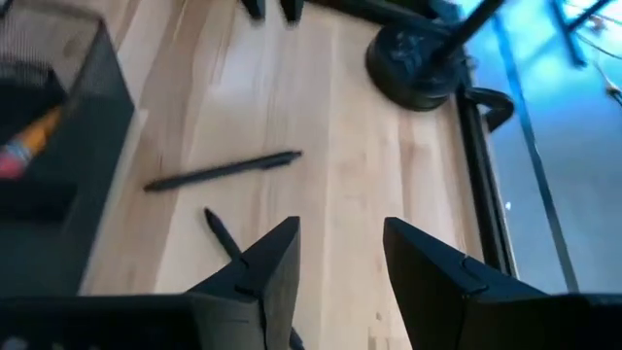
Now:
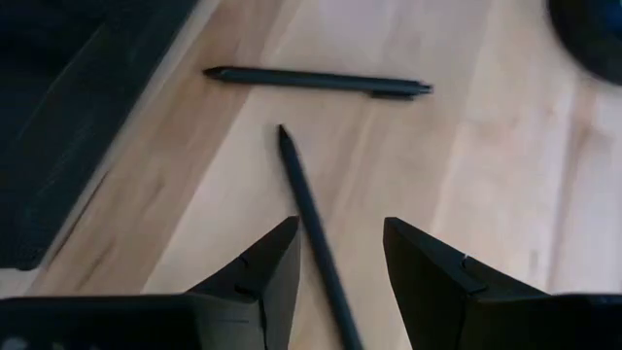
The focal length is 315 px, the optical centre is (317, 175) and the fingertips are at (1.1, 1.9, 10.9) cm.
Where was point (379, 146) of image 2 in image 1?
[276, 201]
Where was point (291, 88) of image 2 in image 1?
[205, 181]
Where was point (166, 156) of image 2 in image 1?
[133, 252]
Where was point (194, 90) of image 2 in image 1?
[139, 202]
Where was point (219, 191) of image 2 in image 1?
[175, 264]
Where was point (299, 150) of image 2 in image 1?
[223, 220]
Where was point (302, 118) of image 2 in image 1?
[219, 198]
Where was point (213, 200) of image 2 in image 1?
[173, 272]
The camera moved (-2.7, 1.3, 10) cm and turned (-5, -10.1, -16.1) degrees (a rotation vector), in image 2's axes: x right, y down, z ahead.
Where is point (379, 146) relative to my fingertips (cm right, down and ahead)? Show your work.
Same point in image 1: (276, 201)
Lens distortion: small
With the camera's turn undone = (276, 201) rotated by (5, 10.1, 16.1) degrees = (329, 169)
Shift in x = 329 - 379 = -50 px
Pixels from centre = 329 - 317 = 12 px
Depth = (focal length × move right - pixels from centre × move ahead) / shift = (315 × (-2.7) - 12 × 10) / (-50) = (-850.5 - 120) / (-50) = -970.5 / (-50) = 19.4 cm
Right of the camera = (x - centre x) × depth / focal length = (379 - 317) × 19.4 / 315 = 3.8 cm
Down from the camera = (y - centre y) × depth / focal length = (146 - 175) × 19.4 / 315 = -1.8 cm
From the fingertips = (right, down, depth) - fingertips = (3.8, -1.8, 19.4) - (1.1, 1.9, 10.9) = (2.7, -3.7, 8.5) cm
Between the fingers? no
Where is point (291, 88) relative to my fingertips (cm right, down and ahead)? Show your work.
Same point in image 1: (205, 181)
Lens distortion: small
With the camera's turn undone = (205, 181) rotated by (5, 10.1, 16.1) degrees = (270, 132)
Shift in y = 132 - 88 = 44 px
Pixels from centre = 132 - 175 = -43 px
Depth = (focal length × move down - pixels from centre × move ahead) / shift = (315 × 1.3 - (-43) × 10) / 44 = (409.5 - (-430)) / 44 = 839.5 / 44 = 19.1 cm
Right of the camera = (x - centre x) × depth / focal length = (291 - 317) × 19.1 / 315 = -1.6 cm
Down from the camera = (y - centre y) × depth / focal length = (88 - 175) × 19.1 / 315 = -5.3 cm
From the fingertips = (right, down, depth) - fingertips = (-1.6, -5.3, 19.1) - (1.1, 1.9, 10.9) = (-2.7, -7.2, 8.2) cm
Between the fingers? no
